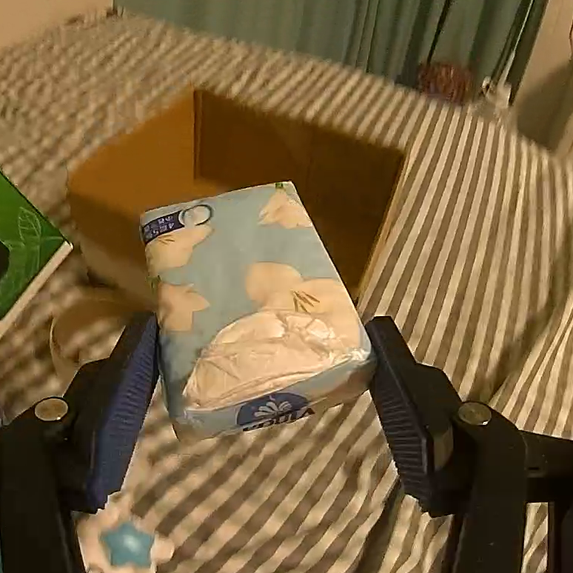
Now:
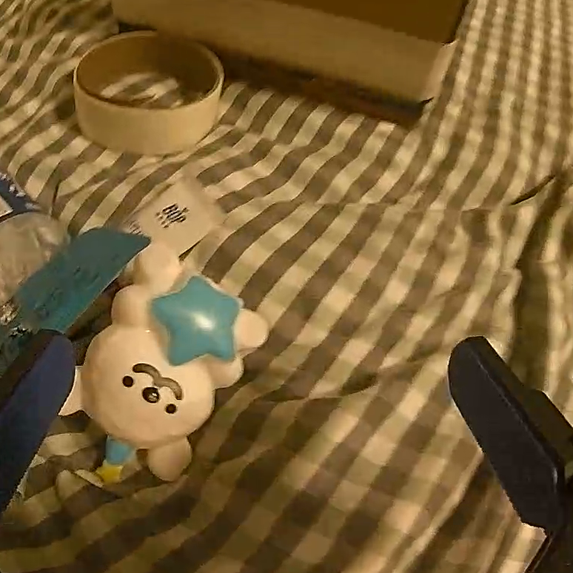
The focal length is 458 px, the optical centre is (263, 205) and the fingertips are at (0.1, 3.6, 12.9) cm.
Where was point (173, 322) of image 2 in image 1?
[113, 545]
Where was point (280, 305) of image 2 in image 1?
[186, 532]
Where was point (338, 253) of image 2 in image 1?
[233, 498]
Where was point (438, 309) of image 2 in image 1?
[300, 541]
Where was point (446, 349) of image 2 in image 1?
[301, 568]
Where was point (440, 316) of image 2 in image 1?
[301, 545]
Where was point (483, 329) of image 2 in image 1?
[334, 556]
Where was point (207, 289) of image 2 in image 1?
[132, 529]
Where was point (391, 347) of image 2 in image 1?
[259, 564]
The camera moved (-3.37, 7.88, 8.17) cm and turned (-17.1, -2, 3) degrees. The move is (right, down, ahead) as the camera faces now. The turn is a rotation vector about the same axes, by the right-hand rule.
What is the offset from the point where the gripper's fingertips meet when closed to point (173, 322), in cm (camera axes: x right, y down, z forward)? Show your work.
Match in image 1: (113, 545)
Lens distortion: too large to triangulate
Depth ≈ 13.0 cm
Right of the camera = (x - centre x) * depth / focal length = (173 - 263) * 13.0 / 458 = -2.6 cm
Down from the camera = (y - centre y) * depth / focal length = (322 - 205) * 13.0 / 458 = 3.3 cm
Offset = (right, down, depth) - fingertips = (-2.6, 3.3, 13.0) - (0.1, 3.6, 12.9) = (-2.7, -0.3, 0.1) cm
Is that point where the fingertips would close? maybe
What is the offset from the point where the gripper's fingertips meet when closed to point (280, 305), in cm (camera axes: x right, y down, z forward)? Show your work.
Match in image 1: (186, 532)
Lens distortion: too large to triangulate
Depth ≈ 16.6 cm
Right of the camera = (x - centre x) * depth / focal length = (280 - 263) * 16.6 / 458 = 0.6 cm
Down from the camera = (y - centre y) * depth / focal length = (305 - 205) * 16.6 / 458 = 3.6 cm
Offset = (right, down, depth) - fingertips = (0.6, 3.6, 16.6) - (0.1, 3.6, 12.9) = (0.5, 0.0, 3.7) cm
Is that point where the fingertips would close? no
